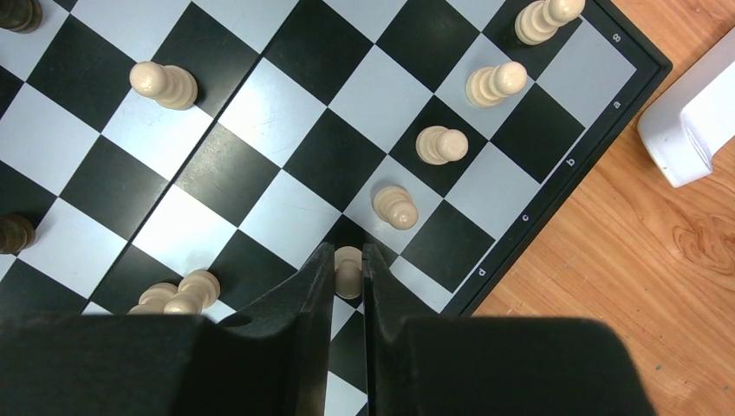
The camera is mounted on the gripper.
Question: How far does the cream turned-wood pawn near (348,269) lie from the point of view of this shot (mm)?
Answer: 137

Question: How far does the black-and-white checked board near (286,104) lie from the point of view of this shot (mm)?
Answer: 151

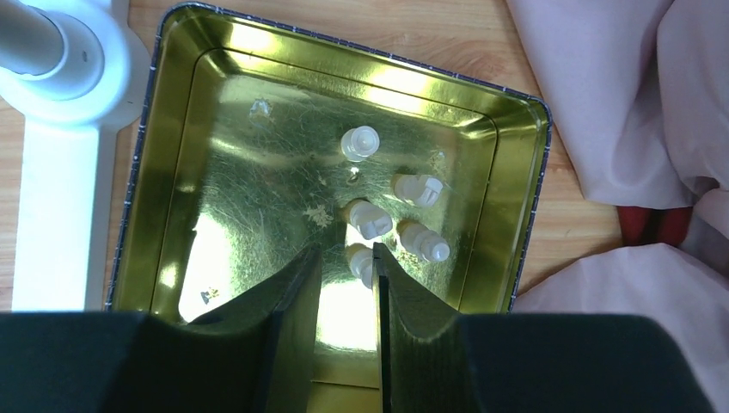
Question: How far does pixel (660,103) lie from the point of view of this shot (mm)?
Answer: 197

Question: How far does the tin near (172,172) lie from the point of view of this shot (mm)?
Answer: 180

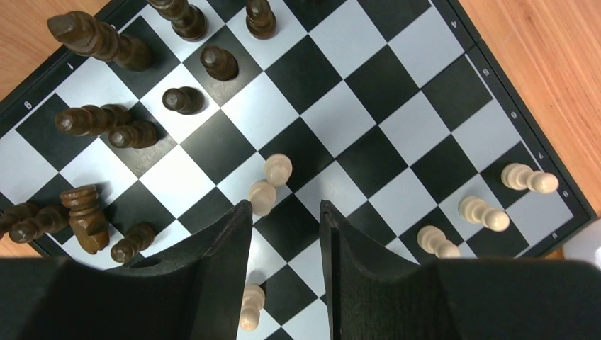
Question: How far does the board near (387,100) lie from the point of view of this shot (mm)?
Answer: 175

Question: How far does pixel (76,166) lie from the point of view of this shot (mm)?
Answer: 172

